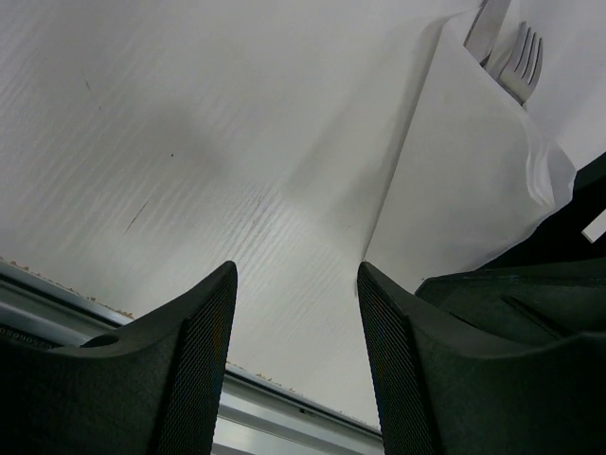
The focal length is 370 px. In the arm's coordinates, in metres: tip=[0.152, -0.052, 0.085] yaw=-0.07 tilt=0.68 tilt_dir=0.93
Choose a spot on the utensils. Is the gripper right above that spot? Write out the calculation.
Utensils: pixel (516, 62)
Where the gripper would land: (242, 222)
Offset right in the image ≈ 0.200 m
Offset up in the image ≈ 0.094 m
Image right, in the arm's axes = (cos(yaw), sin(yaw)) = (cos(-0.07), sin(-0.07)) = (0.998, -0.070)
Image up, in the arm's axes = (-sin(yaw), cos(yaw)) = (0.070, 0.998)
Move = offset right × image right + offset up × image up = 0.200 × (0.998, -0.070) + 0.094 × (0.070, 0.998) = (0.206, 0.080) m
New position = tip + move = (0.152, -0.052) + (0.206, 0.080) = (0.358, 0.028) m
Length of the move = √(0.206² + 0.080²) = 0.221 m
Lined up (within 0.02 m)? 0.221 ≥ 0.02, so no
